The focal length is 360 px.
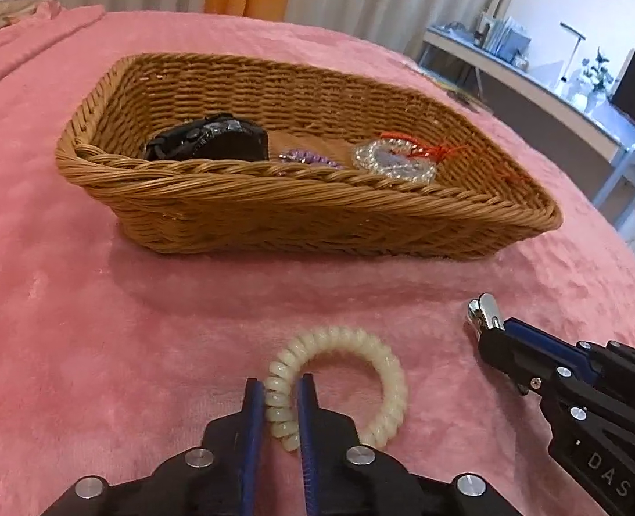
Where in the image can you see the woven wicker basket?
(311,218)

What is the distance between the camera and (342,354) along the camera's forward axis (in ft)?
0.477

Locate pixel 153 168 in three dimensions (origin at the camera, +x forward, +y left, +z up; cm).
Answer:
(10.6, 5.3, 3.1)

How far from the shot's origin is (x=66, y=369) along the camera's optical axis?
102mm

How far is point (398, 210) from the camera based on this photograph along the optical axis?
0.466 ft

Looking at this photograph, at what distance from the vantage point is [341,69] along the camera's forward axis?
0.599m

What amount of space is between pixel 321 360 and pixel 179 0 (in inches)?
75.54

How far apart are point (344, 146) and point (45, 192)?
0.224 meters

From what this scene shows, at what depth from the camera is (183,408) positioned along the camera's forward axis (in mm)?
109

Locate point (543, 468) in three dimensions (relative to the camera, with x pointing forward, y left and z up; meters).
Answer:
(0.130, -0.118, -0.099)

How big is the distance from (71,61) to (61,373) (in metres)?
0.504

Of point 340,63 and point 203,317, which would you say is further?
point 340,63

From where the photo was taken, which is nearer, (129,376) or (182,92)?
(129,376)

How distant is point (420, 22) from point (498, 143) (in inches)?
68.49

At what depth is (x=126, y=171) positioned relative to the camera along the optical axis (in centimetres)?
10.2

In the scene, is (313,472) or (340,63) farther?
(340,63)

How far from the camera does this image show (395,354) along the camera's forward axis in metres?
0.155

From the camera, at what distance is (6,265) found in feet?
0.401
